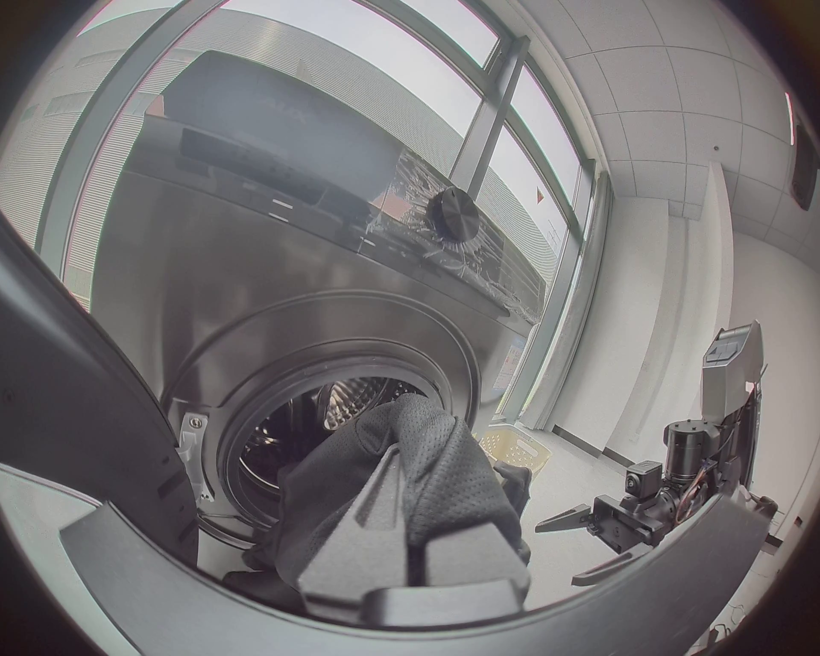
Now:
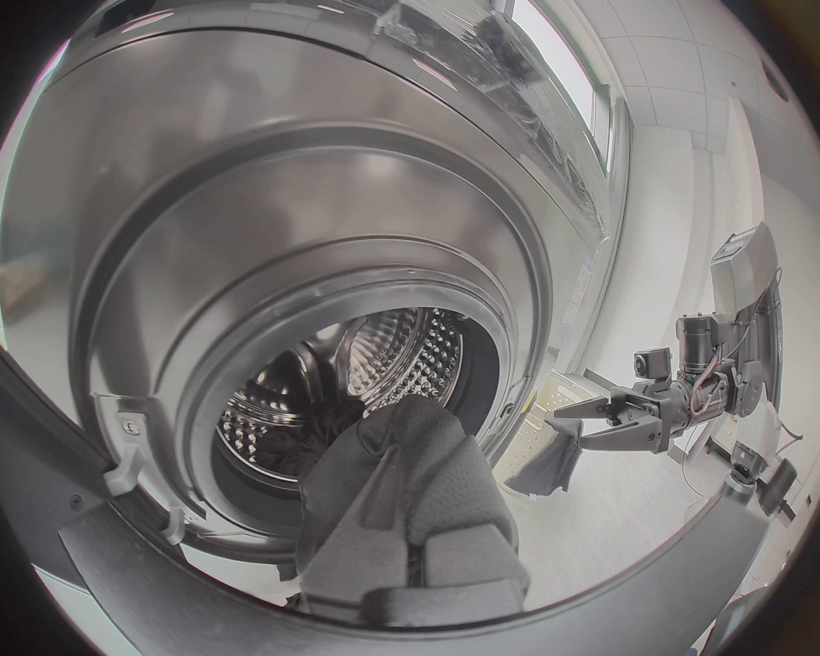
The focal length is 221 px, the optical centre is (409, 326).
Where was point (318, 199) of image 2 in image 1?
[334, 326]
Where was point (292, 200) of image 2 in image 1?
[323, 326]
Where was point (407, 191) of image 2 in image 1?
[379, 320]
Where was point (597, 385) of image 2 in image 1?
[565, 441]
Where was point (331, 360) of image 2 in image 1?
[313, 398]
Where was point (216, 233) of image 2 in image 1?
[285, 337]
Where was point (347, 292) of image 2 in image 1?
[343, 370]
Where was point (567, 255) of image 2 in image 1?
[494, 343]
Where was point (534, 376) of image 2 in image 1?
[471, 427]
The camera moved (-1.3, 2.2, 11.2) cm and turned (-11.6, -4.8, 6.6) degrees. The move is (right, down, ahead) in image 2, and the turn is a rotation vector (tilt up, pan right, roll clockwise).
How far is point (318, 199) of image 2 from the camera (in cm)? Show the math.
Same point in image 1: (334, 326)
Lens distortion: too large to triangulate
Depth by eye: about 8.3 cm
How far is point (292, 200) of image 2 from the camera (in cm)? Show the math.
Same point in image 1: (323, 326)
Lens distortion: too large to triangulate
Depth by eye: about 7.7 cm
